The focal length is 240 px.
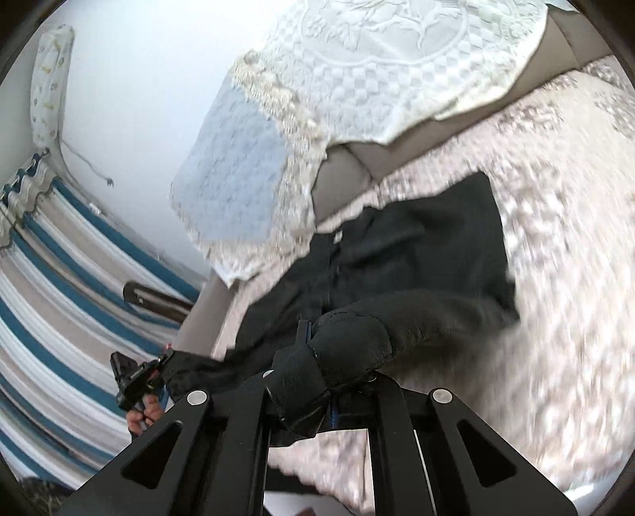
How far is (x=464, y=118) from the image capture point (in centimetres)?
36.8

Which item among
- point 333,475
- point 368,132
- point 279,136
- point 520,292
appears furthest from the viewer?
point 279,136

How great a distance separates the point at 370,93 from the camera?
42.2 cm

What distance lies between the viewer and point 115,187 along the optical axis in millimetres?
1108

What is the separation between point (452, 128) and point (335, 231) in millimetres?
372

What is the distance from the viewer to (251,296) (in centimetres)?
82.5

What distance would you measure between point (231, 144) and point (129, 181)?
96.4cm

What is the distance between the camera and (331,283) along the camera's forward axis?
1.420ft

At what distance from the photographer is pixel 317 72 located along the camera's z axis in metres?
0.438

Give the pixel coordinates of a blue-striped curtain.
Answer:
(60, 285)

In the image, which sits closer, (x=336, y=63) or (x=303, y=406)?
(x=303, y=406)

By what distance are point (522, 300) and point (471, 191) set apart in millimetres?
175

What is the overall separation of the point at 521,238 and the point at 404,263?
0.166 m

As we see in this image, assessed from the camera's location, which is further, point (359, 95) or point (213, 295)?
point (213, 295)

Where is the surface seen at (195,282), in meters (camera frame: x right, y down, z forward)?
(-0.890, 0.111, 1.661)

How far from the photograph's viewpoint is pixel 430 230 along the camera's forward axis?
31.5cm

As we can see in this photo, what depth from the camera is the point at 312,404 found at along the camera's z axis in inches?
2.75

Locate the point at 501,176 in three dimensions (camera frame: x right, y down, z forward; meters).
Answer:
(0.276, -0.136, 0.267)
